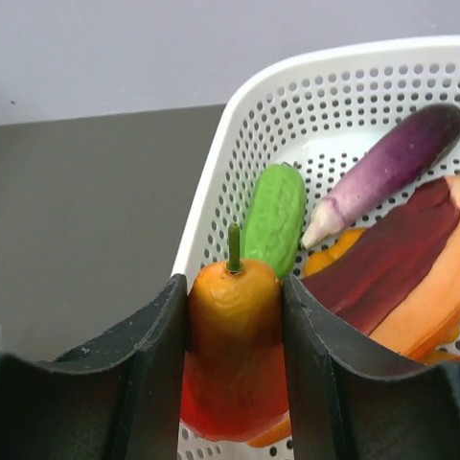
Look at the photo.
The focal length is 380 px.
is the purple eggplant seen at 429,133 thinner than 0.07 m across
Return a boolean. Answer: true
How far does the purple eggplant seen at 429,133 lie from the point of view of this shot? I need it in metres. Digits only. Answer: 0.297
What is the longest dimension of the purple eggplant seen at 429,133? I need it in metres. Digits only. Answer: 0.163
